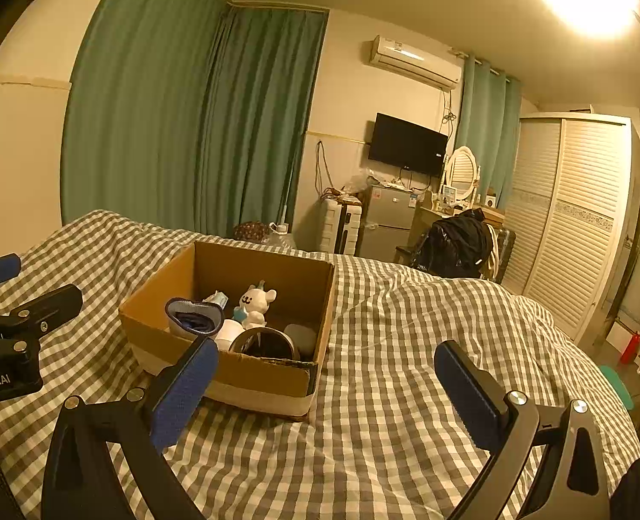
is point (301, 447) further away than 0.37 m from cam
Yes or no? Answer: no
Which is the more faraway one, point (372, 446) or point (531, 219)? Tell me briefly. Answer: Point (531, 219) is further away.
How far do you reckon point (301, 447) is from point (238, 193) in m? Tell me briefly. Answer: Looks like 2.34 m.
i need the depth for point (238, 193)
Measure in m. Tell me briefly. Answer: It's about 2.29 m away.
